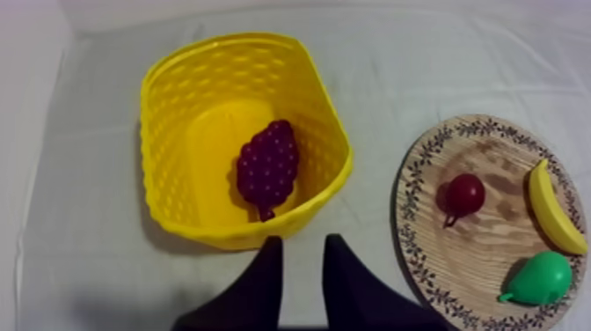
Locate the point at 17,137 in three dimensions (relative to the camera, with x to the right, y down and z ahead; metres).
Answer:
(-0.414, -0.046, 0.380)

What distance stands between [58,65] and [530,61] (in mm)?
906

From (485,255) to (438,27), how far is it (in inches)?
16.44

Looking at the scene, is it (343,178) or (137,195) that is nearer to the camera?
(343,178)

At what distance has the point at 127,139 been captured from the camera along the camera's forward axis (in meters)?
0.436

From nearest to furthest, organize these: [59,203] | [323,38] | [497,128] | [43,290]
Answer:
[43,290] < [59,203] < [497,128] < [323,38]

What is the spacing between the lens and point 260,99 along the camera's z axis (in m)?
0.458

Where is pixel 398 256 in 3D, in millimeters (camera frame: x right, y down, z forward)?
(121, 102, 375)

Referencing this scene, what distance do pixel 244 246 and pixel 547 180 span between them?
1.363 ft

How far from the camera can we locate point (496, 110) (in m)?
0.475

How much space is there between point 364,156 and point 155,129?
0.847 ft

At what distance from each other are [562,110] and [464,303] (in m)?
0.431

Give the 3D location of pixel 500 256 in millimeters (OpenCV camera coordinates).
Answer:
(265, 113, 369)

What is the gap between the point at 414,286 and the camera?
0.359 metres

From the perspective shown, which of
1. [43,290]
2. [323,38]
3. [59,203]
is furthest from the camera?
[323,38]

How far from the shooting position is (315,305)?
34.9 cm

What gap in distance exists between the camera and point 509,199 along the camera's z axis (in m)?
0.405

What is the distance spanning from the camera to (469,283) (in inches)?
13.94

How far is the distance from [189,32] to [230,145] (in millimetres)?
247

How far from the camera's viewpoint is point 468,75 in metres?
0.506

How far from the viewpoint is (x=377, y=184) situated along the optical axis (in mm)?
415

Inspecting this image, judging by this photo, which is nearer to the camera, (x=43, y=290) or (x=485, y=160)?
(x=43, y=290)

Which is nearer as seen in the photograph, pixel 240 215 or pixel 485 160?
pixel 240 215
